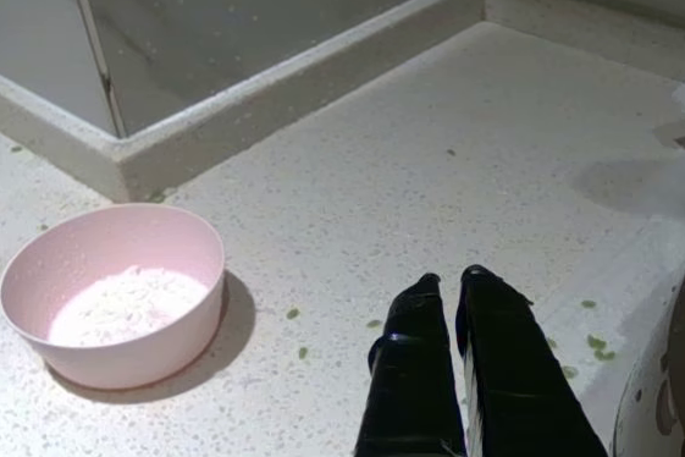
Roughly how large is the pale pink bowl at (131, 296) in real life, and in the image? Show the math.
Physical span ≈ 12.2 cm
Edge pixels: (0, 296), (221, 296)
Apparent span = 221 - 0 = 221 px
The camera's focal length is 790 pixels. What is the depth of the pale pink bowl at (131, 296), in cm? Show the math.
Depth = focal length · physical span / apparent span = 790 · 12.2 / 221 = 43.6 cm
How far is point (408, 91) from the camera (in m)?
0.657
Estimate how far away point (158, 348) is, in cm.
40.0
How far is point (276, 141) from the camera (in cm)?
60.6
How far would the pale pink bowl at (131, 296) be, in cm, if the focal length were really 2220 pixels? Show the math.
Depth = focal length · physical span / apparent span = 2220 · 12.2 / 221 = 122.6 cm
